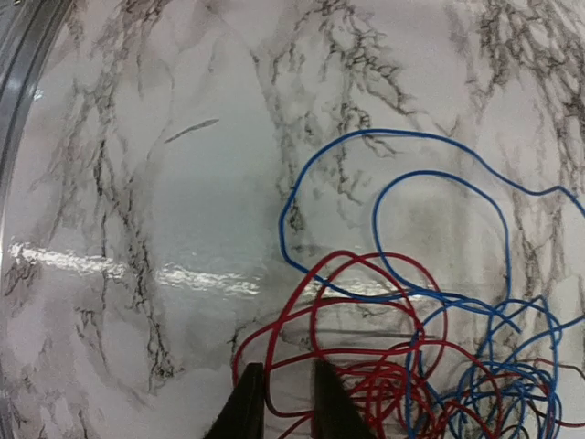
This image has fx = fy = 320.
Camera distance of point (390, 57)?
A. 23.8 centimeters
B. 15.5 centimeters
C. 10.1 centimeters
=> B.
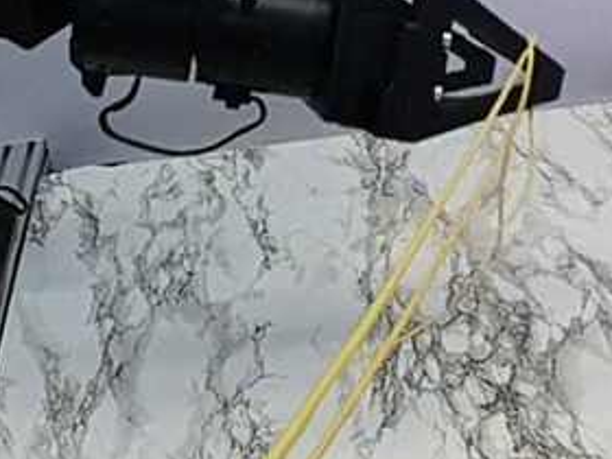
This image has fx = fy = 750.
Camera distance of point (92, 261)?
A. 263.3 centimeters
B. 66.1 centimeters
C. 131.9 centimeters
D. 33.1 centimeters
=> B.
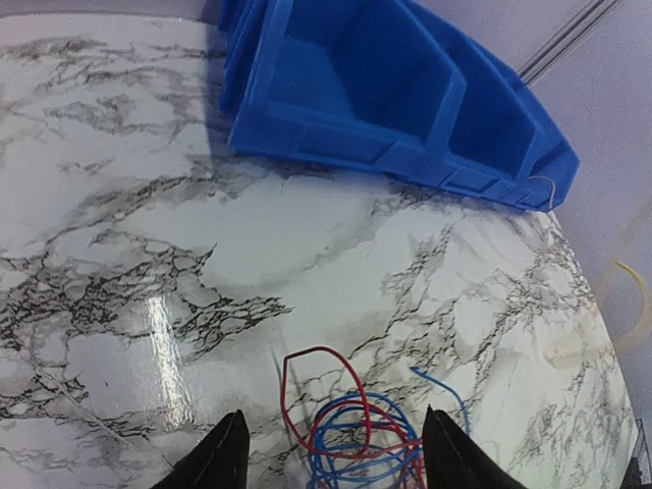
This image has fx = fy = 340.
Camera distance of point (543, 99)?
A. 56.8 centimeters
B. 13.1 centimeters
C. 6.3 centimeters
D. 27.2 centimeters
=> A.
